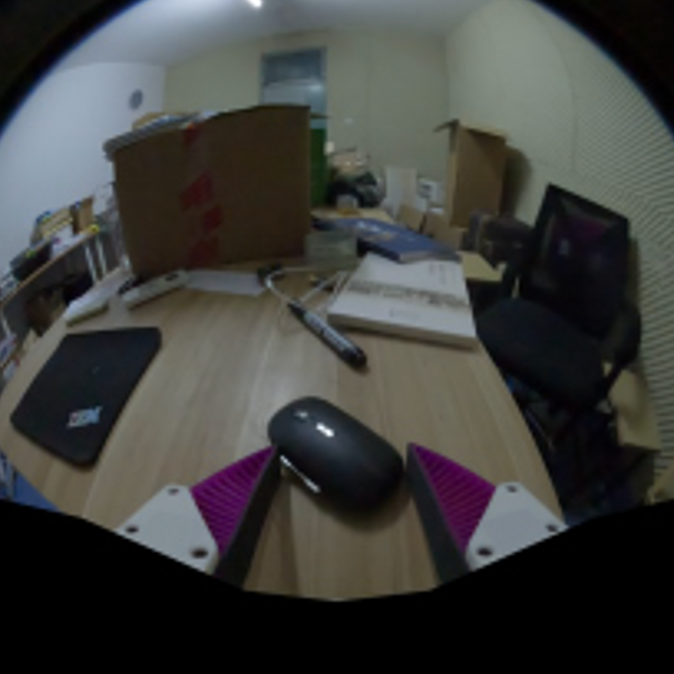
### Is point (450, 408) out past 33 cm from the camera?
Nope.

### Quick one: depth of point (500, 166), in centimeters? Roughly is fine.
147

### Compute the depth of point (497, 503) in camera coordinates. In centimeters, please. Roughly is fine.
8

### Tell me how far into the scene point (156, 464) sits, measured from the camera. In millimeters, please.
181

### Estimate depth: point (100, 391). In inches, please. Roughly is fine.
9

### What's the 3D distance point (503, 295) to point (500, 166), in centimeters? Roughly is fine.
117

